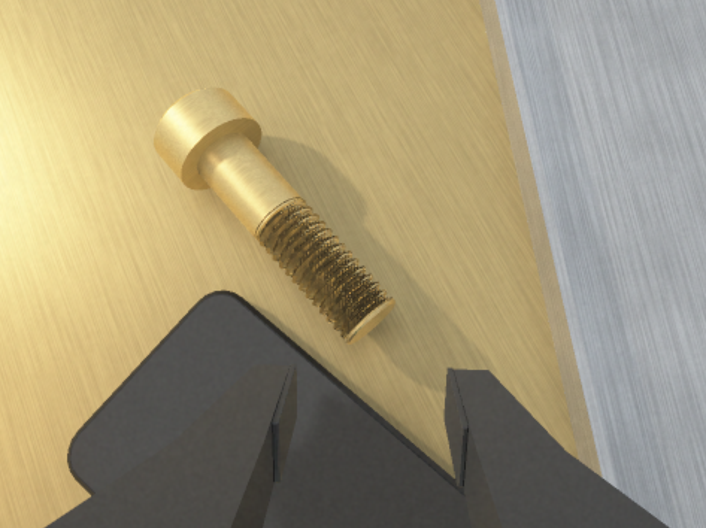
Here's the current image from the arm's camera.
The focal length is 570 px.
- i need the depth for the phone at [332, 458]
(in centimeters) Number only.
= 16.6
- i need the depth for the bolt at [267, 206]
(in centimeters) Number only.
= 17.0
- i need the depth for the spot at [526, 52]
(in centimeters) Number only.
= 20.5
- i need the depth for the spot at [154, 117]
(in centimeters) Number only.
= 20.9
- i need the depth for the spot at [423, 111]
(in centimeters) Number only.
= 20.4
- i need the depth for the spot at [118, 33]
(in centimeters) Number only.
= 22.0
